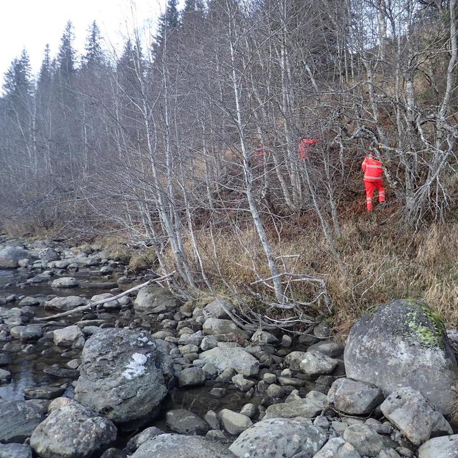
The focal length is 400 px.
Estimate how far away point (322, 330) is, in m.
6.348
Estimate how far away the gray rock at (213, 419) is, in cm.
430.1
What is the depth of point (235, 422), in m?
4.234
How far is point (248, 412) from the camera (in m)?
4.422
